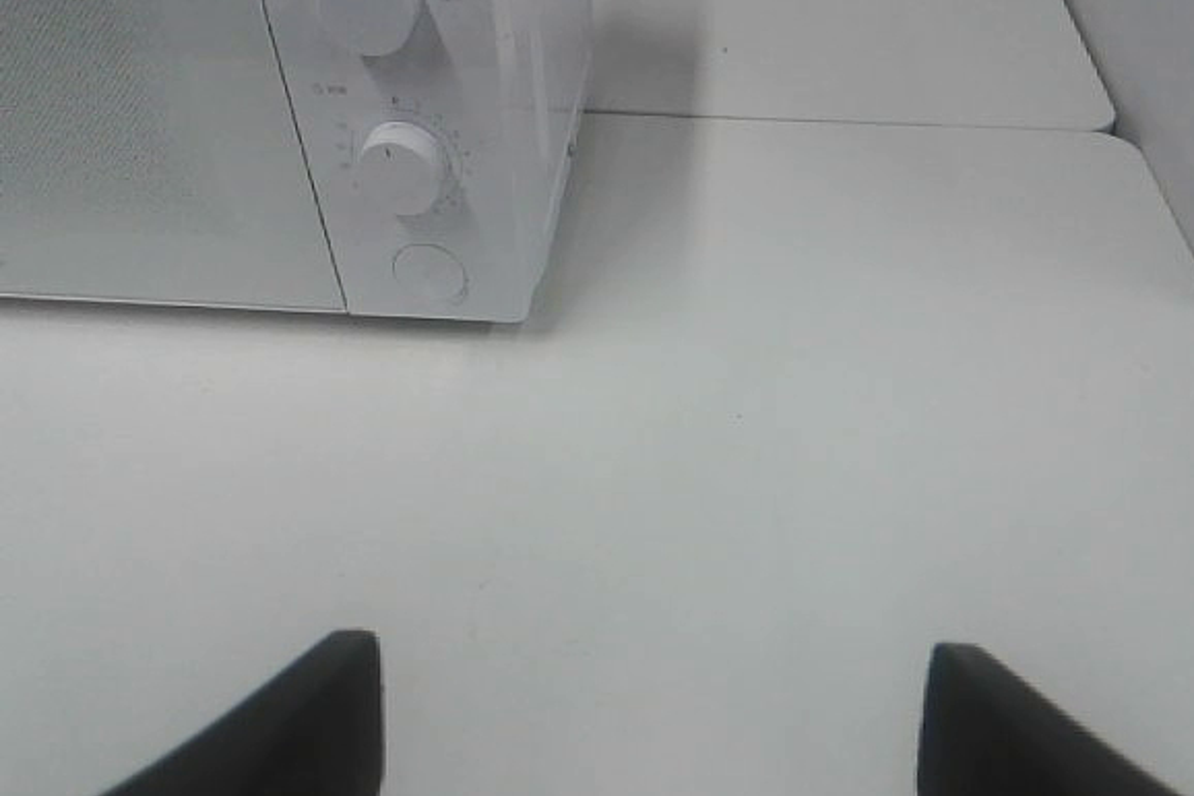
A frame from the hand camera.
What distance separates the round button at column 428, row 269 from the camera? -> about 50.5 centimetres
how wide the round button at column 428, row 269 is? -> about 3.4 centimetres
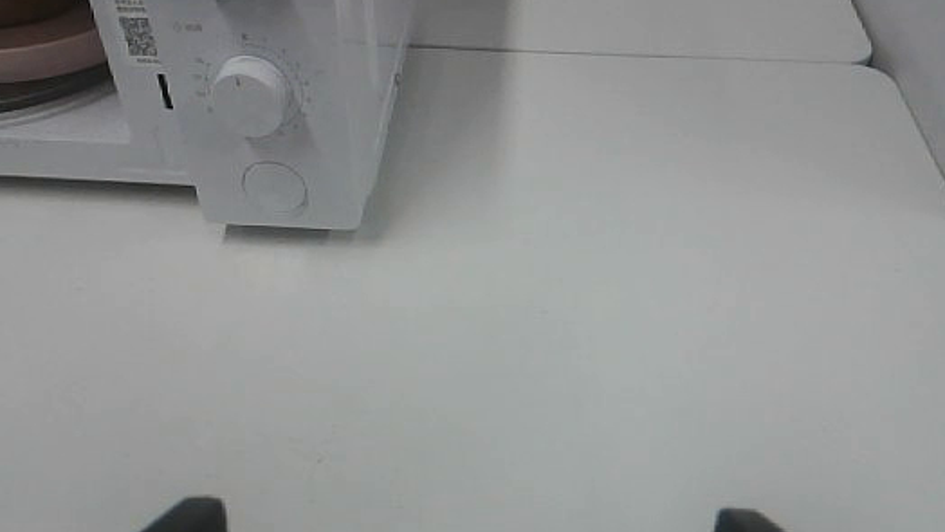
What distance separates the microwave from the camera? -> about 45.2 centimetres
